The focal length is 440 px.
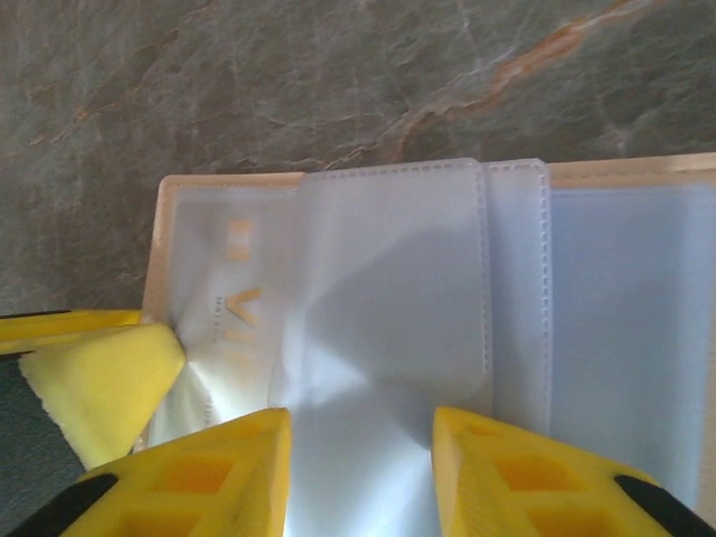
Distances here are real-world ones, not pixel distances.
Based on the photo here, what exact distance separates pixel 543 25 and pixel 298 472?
0.117 meters

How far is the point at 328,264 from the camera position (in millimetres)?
102

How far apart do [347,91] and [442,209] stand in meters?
0.052

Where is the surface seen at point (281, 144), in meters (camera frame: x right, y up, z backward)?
(-0.025, 0.036, -0.132)

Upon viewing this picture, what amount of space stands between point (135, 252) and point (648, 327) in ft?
0.541

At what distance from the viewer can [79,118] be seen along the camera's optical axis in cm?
19.8

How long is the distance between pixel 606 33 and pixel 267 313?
0.100 metres

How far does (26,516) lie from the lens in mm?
93

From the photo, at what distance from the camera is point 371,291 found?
0.317 feet

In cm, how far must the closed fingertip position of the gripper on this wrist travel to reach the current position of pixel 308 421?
1.7

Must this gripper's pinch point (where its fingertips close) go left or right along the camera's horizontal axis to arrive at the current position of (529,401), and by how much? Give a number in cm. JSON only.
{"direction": "right", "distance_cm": 3.2}

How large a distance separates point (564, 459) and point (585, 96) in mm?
70

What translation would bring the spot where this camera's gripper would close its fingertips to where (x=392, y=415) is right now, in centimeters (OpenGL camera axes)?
(0.6, 0.3, -0.1)

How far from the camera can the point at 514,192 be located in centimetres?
8.6

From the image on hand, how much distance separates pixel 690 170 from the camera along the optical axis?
3.07 inches

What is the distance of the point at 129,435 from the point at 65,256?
0.124 m

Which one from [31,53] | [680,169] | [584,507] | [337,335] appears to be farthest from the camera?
[31,53]

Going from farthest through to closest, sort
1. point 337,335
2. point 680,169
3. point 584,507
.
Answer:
point 337,335 → point 680,169 → point 584,507

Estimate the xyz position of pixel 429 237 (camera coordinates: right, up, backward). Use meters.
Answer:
(0.014, 0.006, -0.091)

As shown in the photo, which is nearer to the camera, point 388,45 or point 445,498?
point 445,498

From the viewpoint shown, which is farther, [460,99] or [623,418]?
[460,99]

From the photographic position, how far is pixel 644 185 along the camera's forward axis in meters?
0.080

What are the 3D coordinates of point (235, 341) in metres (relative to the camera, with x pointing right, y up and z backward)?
(-0.035, -0.021, -0.121)

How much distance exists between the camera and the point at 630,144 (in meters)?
0.085

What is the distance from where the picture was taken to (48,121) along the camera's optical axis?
213mm

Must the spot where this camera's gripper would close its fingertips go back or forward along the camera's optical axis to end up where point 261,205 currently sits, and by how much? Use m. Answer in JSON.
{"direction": "forward", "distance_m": 0.028}
